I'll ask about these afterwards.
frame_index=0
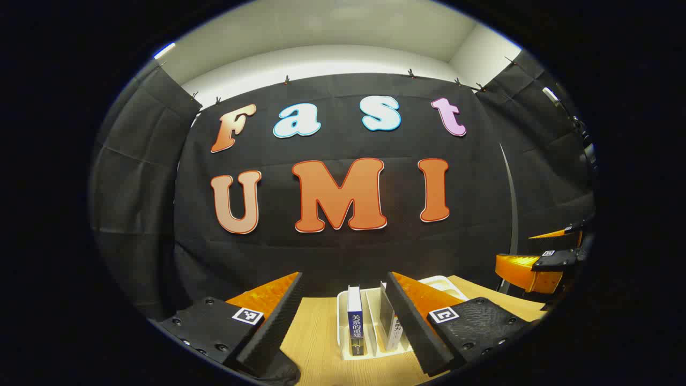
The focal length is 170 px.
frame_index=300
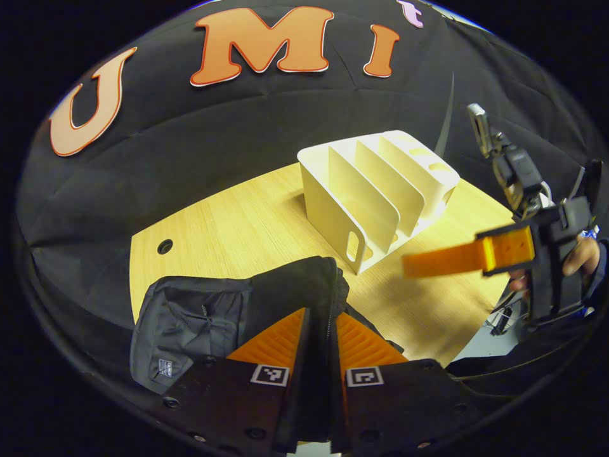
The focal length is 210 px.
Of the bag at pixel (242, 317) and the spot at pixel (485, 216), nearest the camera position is the bag at pixel (242, 317).
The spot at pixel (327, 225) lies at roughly 43.4 cm from the camera.
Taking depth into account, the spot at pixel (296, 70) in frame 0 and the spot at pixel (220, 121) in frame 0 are 58.1 cm apart.
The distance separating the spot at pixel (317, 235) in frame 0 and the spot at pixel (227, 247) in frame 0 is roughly 50.6 cm.
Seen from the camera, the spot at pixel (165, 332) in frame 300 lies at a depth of 24.4 cm.
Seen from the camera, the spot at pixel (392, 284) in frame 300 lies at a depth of 38.8 cm.
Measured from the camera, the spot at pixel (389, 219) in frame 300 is 38.0 cm away.
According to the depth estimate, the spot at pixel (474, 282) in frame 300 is 35.6 cm from the camera.
